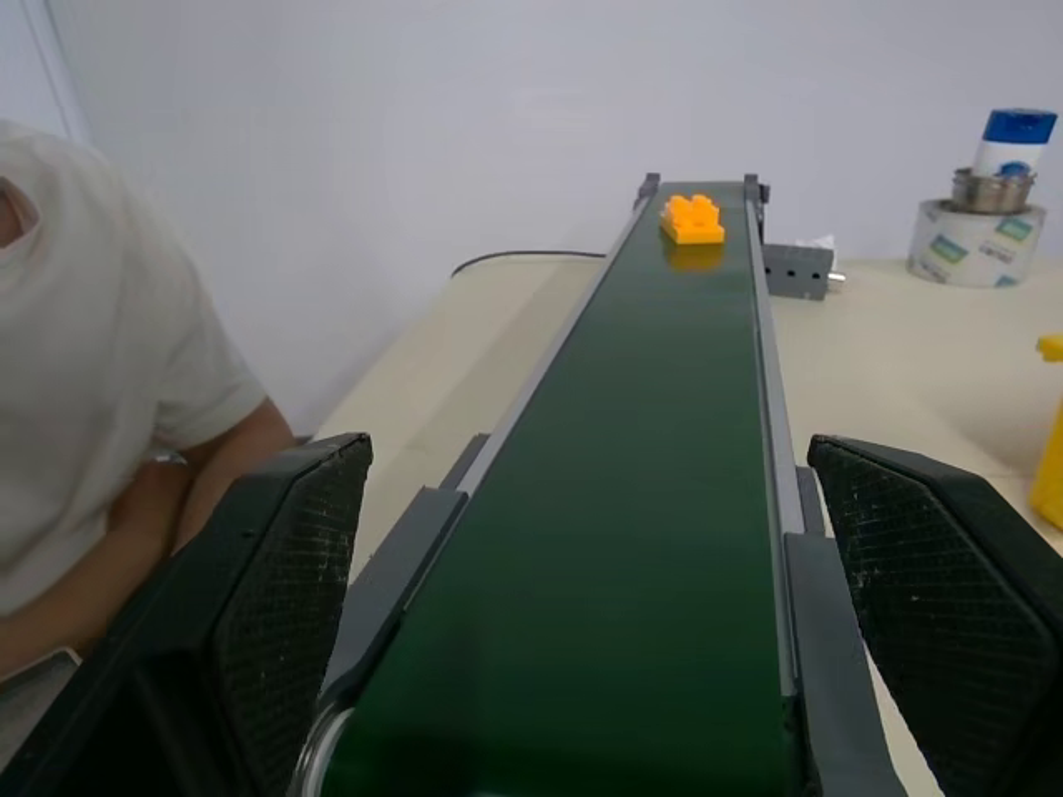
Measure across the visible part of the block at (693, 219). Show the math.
Actual span ≈ 4.0 cm
Endpoints: (661, 221), (719, 218)
Span in pixels = √((719 - 661)² + (221 - 218)²) = 58 px
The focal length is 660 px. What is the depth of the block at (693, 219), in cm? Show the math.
Depth = focal length × actual span / span in pixels = 660 × 4.0 / 58 = 45.5 cm
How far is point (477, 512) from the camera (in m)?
0.18
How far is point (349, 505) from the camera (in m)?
0.10
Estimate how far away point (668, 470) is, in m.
0.19
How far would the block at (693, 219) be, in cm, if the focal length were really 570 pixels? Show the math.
Depth = focal length × actual span / span in pixels = 570 × 4.0 / 58 = 39.3 cm
